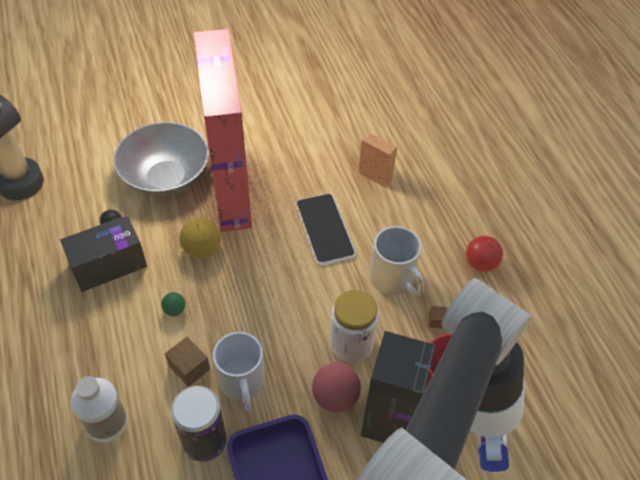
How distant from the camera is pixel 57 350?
115.7cm

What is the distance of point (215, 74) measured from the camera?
44.48 inches

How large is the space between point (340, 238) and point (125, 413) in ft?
1.540

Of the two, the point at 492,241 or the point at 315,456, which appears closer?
the point at 315,456

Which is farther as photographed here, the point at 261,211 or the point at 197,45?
the point at 261,211

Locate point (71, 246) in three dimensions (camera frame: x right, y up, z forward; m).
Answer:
(-0.409, -0.011, 1.189)

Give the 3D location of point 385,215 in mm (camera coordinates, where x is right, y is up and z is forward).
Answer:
(121, 45, 1335)

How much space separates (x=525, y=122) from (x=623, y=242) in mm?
330

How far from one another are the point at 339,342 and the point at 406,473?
2.002 ft

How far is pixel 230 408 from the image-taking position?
43.49 inches

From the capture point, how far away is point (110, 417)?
3.345ft

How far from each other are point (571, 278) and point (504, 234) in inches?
5.50

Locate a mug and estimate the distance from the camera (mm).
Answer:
[239,360], 1149 mm

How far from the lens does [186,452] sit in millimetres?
1044

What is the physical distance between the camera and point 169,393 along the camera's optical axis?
1117mm

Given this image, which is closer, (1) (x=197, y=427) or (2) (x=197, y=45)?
(1) (x=197, y=427)

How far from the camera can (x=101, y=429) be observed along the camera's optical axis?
103.0 centimetres

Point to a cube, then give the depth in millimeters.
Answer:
[436, 316], 1179 millimeters

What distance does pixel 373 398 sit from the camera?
96.8 cm
